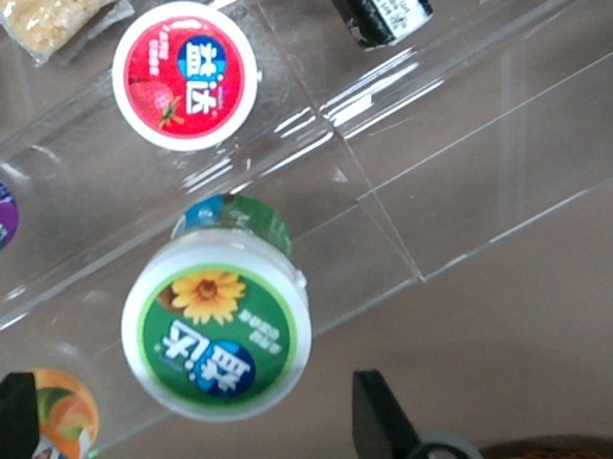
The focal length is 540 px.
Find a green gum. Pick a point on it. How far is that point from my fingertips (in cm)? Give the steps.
Where the fingertips would meet: pixel (200, 376), depth ~ 15.5 cm
Green gum: pixel (217, 324), depth ~ 15.3 cm
Forward = object depth - fingertip depth = 15.3 - 15.5 = -0.2 cm
Right of the fingertips ~ 0.5 cm
Down from the fingertips ~ -1.6 cm
Total distance = sqrt(forward**2 + right**2 + down**2) = sqrt((-0.2)**2 + 0.5**2 + (-1.6)**2) = 1.7 cm
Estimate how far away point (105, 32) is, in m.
0.361
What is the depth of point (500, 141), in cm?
36.5
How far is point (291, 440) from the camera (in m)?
0.418
